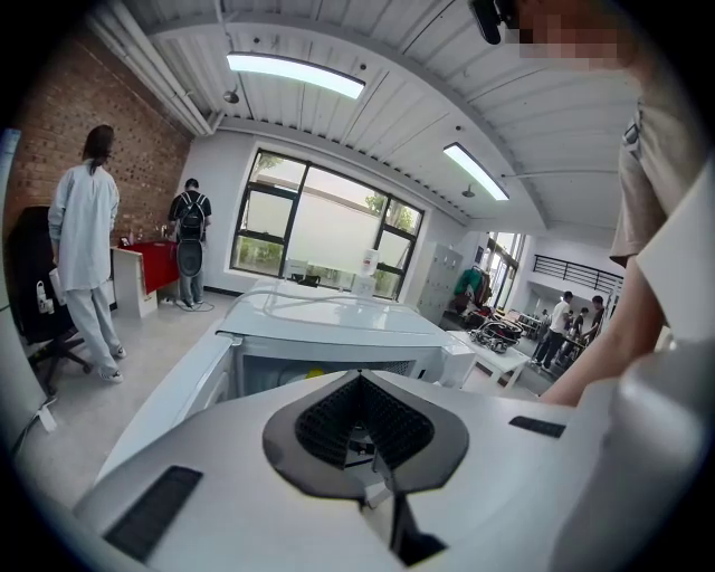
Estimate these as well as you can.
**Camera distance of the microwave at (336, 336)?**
The camera is 0.8 ft from the microwave at (336, 336).

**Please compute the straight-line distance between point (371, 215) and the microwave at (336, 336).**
Around 11.1 ft, point to point.

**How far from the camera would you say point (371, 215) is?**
About 10.6 ft from the camera.

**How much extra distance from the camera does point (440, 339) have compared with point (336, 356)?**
0.4 ft farther.

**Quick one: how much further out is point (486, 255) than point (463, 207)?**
Close to 3.6 ft.

